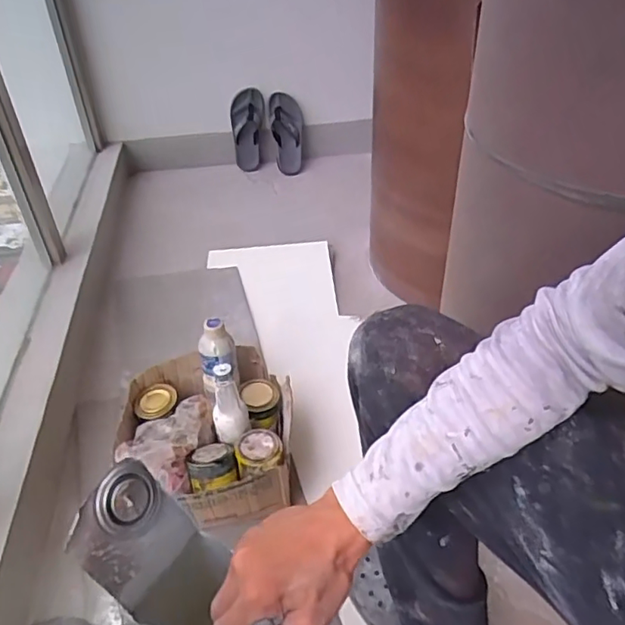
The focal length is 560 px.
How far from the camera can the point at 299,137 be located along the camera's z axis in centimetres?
179.4

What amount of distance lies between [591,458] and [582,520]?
0.047 metres

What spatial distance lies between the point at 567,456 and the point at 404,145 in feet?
3.545

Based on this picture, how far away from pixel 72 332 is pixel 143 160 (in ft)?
2.638

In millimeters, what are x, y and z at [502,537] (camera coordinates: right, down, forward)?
(159, 189, 471)

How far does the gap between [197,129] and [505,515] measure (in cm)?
206.0

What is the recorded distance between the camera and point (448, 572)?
1.893 feet

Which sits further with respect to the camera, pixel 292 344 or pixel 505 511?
pixel 292 344

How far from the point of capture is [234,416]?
875 mm

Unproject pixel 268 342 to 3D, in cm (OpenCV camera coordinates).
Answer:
(-11.5, 7.8, 146.4)

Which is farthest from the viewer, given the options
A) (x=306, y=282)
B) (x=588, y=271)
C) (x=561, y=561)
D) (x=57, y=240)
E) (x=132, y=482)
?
(x=306, y=282)

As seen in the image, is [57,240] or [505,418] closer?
[505,418]

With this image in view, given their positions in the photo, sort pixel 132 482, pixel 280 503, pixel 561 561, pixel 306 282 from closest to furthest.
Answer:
1. pixel 561 561
2. pixel 132 482
3. pixel 280 503
4. pixel 306 282

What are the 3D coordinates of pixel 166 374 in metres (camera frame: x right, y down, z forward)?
(-0.251, 0.106, 0.966)

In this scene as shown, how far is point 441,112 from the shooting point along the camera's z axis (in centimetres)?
135.3

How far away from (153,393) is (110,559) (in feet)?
1.477

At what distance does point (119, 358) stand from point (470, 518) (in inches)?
31.80

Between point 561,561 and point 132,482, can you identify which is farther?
point 132,482

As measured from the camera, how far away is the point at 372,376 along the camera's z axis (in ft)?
1.673

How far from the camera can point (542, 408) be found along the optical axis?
413 mm

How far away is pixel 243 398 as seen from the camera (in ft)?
3.099

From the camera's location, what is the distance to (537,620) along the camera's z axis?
741 millimetres

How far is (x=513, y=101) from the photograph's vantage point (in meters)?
0.620
